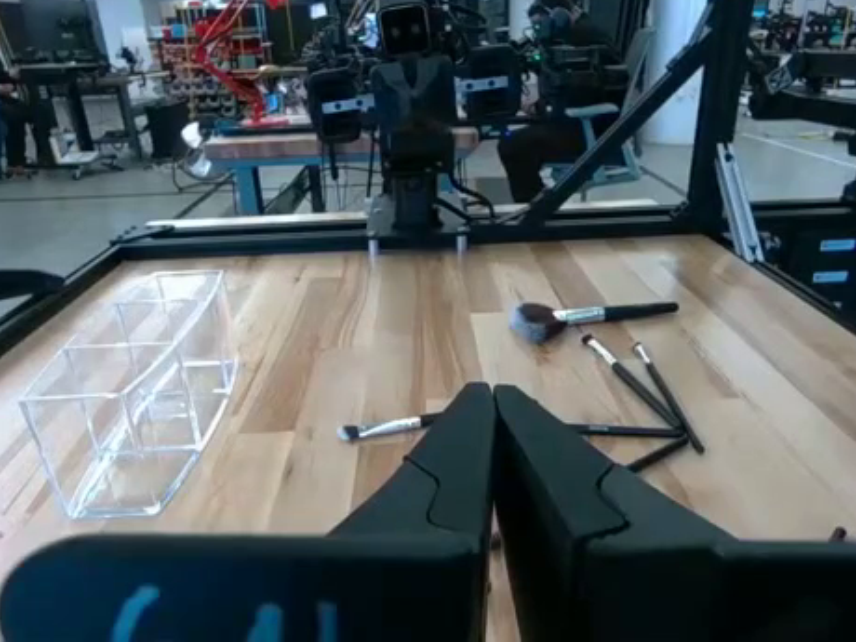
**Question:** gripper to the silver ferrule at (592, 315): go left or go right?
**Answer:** Right

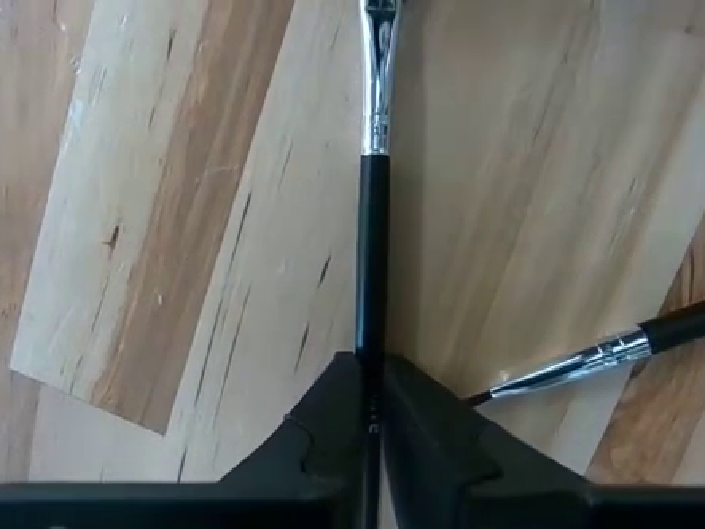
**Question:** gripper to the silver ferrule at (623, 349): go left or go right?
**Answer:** Right

